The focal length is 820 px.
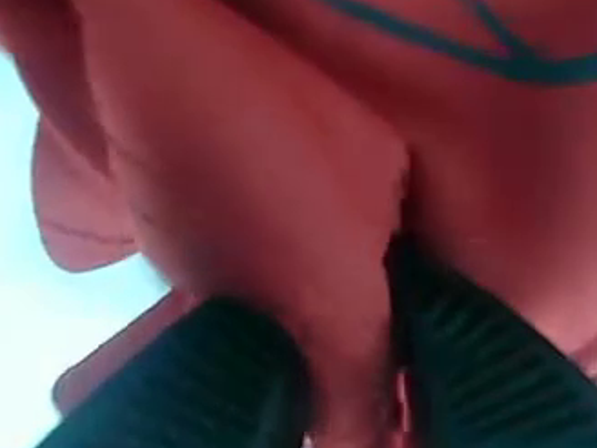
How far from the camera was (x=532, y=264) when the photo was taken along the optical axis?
0.13 meters

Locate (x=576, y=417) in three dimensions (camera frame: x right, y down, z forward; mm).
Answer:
(31, 22, 91)

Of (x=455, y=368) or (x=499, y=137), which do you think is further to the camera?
(x=499, y=137)

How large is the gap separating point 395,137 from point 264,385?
4.7 cm

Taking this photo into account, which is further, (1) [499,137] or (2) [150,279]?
(2) [150,279]

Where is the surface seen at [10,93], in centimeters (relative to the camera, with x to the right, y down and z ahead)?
(-5.2, -2.4, 15.6)

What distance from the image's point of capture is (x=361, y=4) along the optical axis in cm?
12.3

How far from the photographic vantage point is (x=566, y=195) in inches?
5.06

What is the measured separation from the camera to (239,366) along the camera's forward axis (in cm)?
10.5

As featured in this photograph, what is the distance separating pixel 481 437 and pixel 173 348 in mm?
40

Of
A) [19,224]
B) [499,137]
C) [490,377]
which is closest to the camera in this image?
[490,377]

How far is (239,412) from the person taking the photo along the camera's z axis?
9.8 cm

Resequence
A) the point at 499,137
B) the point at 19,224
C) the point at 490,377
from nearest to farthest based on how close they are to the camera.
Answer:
the point at 490,377
the point at 499,137
the point at 19,224

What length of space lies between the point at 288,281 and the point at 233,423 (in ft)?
0.09

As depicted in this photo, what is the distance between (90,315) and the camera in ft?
0.60

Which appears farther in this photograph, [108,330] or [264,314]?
[108,330]

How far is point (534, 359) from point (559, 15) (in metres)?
0.05

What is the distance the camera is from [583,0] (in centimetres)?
11.5

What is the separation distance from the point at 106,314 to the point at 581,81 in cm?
11.0

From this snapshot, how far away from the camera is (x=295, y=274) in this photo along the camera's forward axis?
0.395 feet

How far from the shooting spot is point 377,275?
0.413 feet

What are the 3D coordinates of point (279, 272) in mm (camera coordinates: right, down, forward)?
(-3, 7, 120)

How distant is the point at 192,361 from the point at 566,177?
6.4 centimetres
